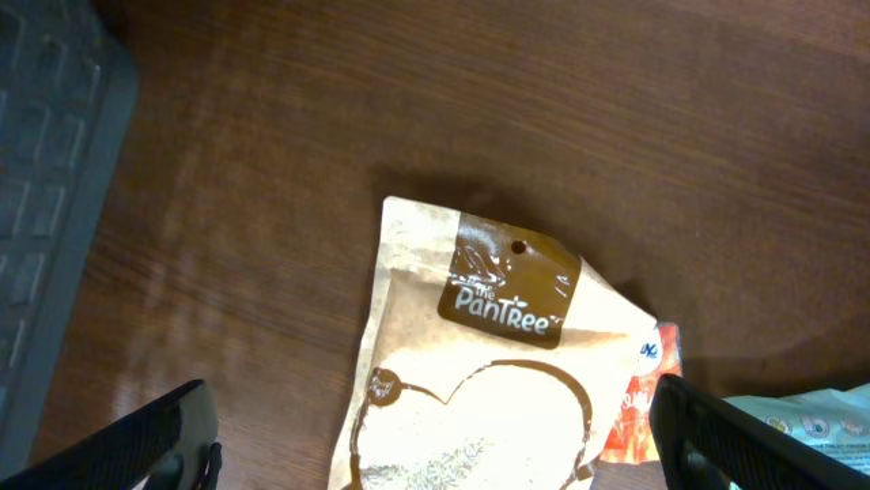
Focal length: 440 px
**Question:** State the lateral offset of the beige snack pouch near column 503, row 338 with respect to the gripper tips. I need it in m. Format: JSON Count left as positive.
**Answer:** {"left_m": -0.038}

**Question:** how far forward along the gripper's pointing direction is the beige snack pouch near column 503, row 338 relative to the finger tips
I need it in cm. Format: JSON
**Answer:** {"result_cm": 12.7}

